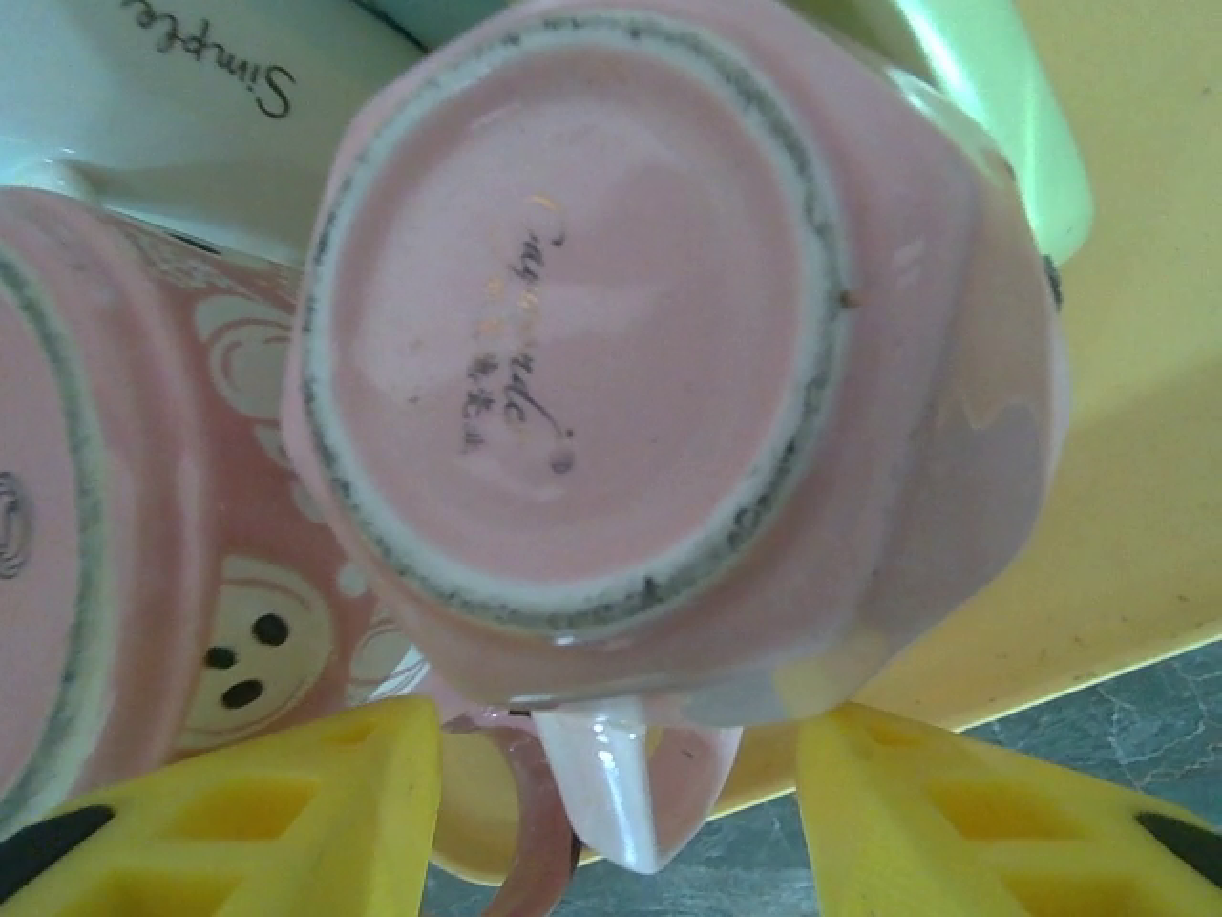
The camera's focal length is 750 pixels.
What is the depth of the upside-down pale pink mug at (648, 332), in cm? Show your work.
True span ~ 6.3 cm
Edge pixels: (418, 65), (913, 639)
Span in the image = sqrt((913 - 418)**2 + (639 - 65)**2) = 758 px
Depth = focal length * true span / span in the image = 750 * 6.3 / 758 = 6.2 cm
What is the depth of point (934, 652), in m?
0.145
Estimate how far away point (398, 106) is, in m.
0.062
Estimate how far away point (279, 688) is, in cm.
8.3
